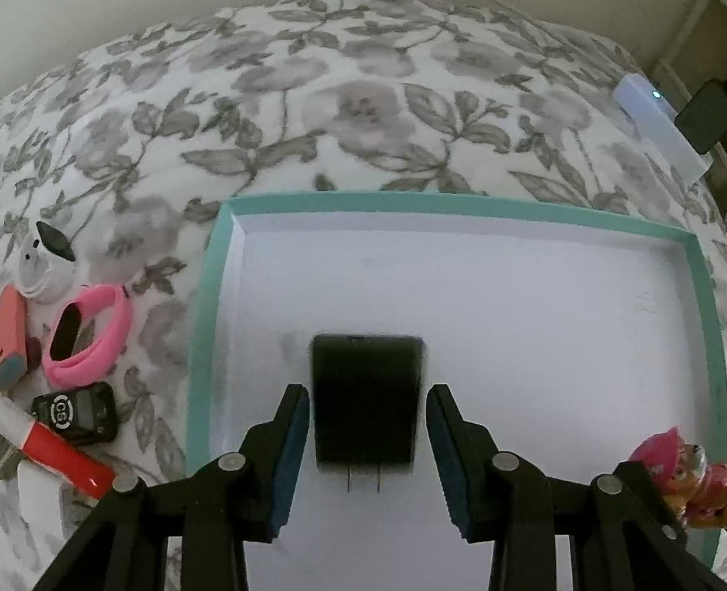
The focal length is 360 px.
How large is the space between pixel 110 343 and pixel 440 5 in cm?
40.0

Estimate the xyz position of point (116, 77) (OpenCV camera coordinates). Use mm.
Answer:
(-241, -214, 243)

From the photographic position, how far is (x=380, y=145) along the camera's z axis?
0.203m

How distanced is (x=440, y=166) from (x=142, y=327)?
19.1 centimetres

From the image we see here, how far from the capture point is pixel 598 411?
15.3 cm

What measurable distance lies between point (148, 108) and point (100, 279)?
0.146 metres

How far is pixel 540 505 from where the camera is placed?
5.9 centimetres

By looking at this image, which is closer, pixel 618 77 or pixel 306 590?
pixel 306 590

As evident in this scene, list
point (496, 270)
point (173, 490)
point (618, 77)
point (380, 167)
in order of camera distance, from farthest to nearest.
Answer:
point (618, 77)
point (380, 167)
point (496, 270)
point (173, 490)

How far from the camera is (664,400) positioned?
0.503 ft

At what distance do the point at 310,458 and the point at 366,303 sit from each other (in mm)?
76

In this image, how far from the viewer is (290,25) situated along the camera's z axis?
25.5cm

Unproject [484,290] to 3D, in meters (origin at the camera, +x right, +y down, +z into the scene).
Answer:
(0.060, -0.003, 0.173)

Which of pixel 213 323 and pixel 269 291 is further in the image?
pixel 269 291

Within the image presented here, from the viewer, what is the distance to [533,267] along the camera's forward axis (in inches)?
6.99

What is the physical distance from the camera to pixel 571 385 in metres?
0.158

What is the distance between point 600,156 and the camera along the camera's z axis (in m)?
0.212

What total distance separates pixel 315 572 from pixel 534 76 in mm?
370

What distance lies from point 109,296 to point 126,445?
0.082m

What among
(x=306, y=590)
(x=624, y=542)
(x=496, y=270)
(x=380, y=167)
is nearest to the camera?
(x=624, y=542)

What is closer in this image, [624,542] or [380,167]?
[624,542]

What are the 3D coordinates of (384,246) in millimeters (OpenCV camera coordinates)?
(10, -24, 179)

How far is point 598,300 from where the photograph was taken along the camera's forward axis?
0.566 feet
